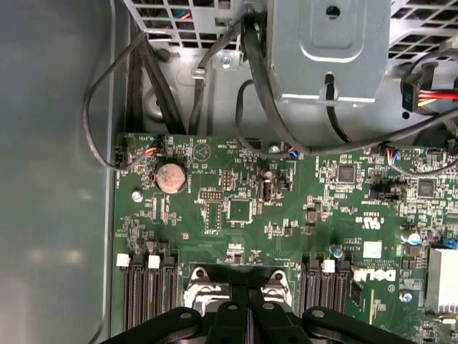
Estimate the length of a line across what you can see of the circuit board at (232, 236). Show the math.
True span: about 22.9 cm
Edge pixels: (114, 233), (434, 242)
Apparent span = sqrt((434 - 114)^2 + (242 - 233)^2) = 320 px
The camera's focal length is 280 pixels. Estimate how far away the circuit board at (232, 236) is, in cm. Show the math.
Depth = focal length * true span / apparent span = 280 * 22.9 / 320 = 20.0 cm
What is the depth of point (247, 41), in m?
0.13
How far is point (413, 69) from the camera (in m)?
0.20
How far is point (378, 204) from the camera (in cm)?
20.0
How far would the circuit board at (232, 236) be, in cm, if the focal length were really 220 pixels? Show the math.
Depth = focal length * true span / apparent span = 220 * 22.9 / 320 = 15.7 cm
